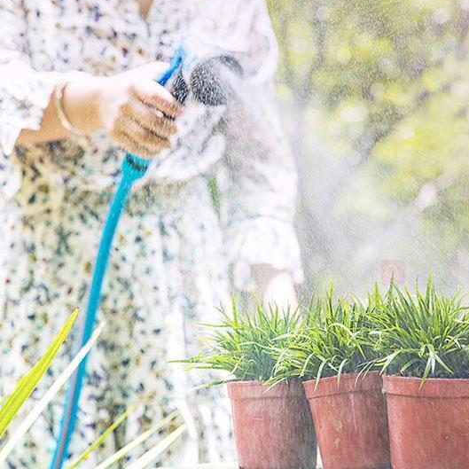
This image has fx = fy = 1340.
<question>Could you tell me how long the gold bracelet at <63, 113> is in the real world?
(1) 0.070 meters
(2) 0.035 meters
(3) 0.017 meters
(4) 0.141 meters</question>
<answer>(1) 0.070 meters</answer>
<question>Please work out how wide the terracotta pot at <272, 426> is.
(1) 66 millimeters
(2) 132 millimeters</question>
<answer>(2) 132 millimeters</answer>
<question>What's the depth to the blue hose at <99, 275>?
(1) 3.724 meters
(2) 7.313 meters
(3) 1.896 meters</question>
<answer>(3) 1.896 meters</answer>
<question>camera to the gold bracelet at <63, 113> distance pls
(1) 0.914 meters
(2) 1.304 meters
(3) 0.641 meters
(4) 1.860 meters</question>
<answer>(4) 1.860 meters</answer>
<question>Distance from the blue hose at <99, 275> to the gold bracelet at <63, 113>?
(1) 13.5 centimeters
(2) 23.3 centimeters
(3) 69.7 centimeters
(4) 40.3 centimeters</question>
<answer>(2) 23.3 centimeters</answer>
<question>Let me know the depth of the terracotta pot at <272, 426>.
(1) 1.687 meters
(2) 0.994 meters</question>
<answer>(1) 1.687 meters</answer>
